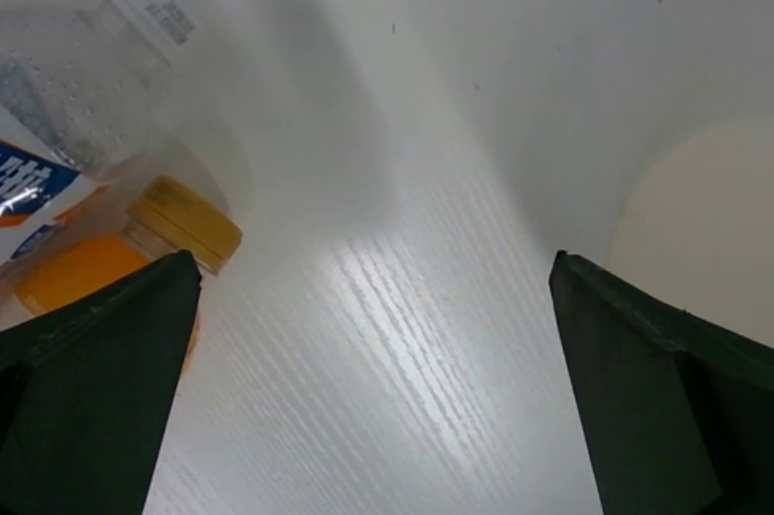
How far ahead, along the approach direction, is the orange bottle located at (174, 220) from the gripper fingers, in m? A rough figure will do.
Depth-wise, along the approach, the orange bottle located at (174, 220) lies in front of the fingers by 0.05 m.

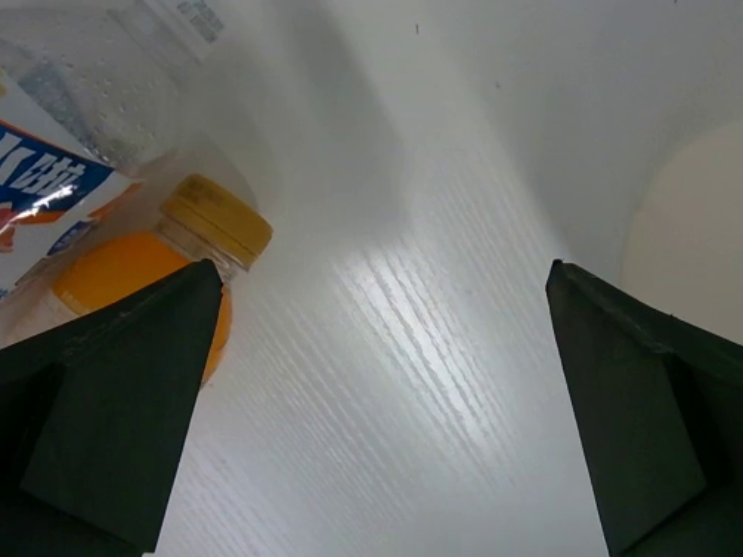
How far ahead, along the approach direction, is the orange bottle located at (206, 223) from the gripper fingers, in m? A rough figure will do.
Depth-wise, along the approach, the orange bottle located at (206, 223) lies in front of the fingers by 0.04 m.

